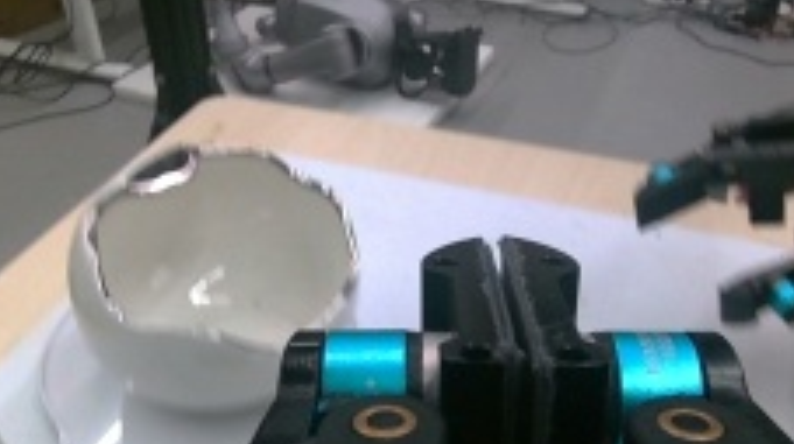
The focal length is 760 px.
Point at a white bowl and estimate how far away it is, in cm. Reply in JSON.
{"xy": [211, 267], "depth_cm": 41.4}
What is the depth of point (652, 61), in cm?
243.1
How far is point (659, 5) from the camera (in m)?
2.816
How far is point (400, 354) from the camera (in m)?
0.090
